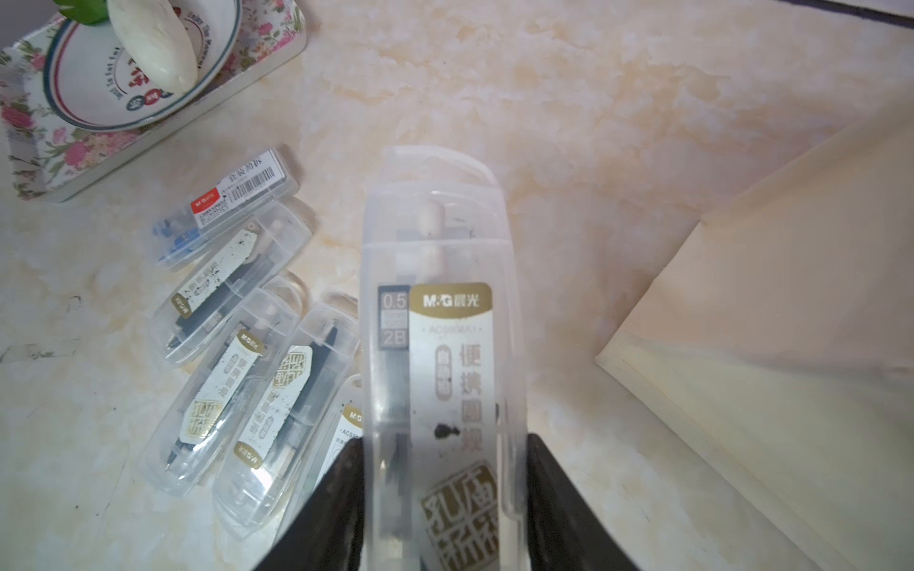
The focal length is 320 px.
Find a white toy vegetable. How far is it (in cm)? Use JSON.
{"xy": [150, 30], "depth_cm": 26.5}
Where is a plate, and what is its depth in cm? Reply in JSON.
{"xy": [103, 96], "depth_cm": 31.0}
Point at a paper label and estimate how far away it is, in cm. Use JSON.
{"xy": [245, 348], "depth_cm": 21.8}
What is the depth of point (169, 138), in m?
0.300
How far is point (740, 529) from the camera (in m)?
0.175
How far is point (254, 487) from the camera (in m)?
0.195
